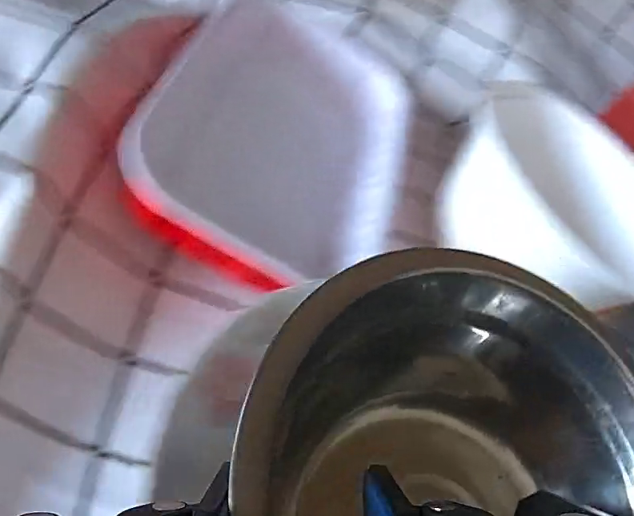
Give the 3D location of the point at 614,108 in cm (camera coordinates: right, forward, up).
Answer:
(20.3, 36.8, 10.8)

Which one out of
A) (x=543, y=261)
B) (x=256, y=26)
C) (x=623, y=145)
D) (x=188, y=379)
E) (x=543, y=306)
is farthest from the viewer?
(x=623, y=145)

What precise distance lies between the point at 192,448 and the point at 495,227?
0.572 feet

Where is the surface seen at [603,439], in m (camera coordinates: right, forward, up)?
(0.100, 0.183, -0.060)

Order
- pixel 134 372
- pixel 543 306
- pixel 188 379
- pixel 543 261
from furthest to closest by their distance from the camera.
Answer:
pixel 543 261 → pixel 134 372 → pixel 188 379 → pixel 543 306

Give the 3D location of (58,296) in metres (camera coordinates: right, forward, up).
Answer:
(-0.101, 0.219, -0.013)

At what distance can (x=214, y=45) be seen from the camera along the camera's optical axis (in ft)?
0.977

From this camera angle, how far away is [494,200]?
27.4cm

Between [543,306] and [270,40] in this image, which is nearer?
[543,306]

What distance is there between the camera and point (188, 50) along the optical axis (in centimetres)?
28.8

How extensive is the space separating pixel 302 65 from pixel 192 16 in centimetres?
7.2

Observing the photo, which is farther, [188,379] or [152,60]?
[152,60]

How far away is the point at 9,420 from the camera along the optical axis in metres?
0.190

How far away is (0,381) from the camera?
192mm

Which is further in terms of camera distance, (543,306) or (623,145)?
(623,145)

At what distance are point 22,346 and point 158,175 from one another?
0.303 feet

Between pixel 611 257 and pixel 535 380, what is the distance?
17.4 cm

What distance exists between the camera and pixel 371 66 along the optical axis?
346 millimetres

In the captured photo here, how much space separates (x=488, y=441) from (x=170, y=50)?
0.244 metres

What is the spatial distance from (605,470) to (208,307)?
0.573 ft

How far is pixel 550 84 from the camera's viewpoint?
399mm

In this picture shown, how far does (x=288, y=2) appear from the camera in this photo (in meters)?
0.362

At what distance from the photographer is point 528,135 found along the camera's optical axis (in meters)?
0.334
